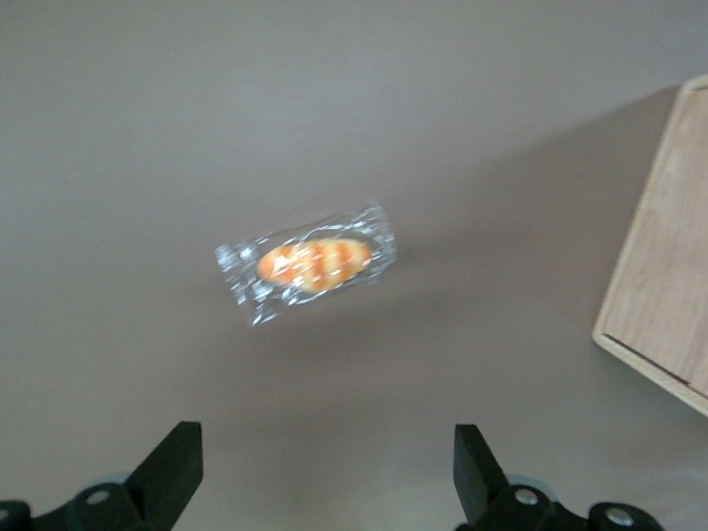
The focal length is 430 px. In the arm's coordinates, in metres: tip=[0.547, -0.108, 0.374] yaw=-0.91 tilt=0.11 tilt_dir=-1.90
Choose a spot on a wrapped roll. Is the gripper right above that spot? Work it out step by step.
Wrapped roll: at (310, 263)
Going straight down, the gripper lands at: (326, 245)
Offset right in the image ≈ -0.018 m
Offset up in the image ≈ -0.019 m
Image right, in the arm's axes = (cos(yaw), sin(yaw)) = (cos(-0.91), sin(-0.91)) = (0.614, -0.790)
Image up, in the arm's axes = (-sin(yaw), cos(yaw)) = (0.790, 0.614)
Move = offset right × image right + offset up × image up = -0.018 × (0.614, -0.790) + (-0.019) × (0.790, 0.614) = (-0.026, 0.003) m
Target = tip + move = (0.547, -0.108) + (-0.026, 0.003) = (0.521, -0.105) m
Distance to move = √((-0.026)² + 0.003²) = 0.026 m
Lined up (within 0.02 m)? 0.026 ≥ 0.02, so no
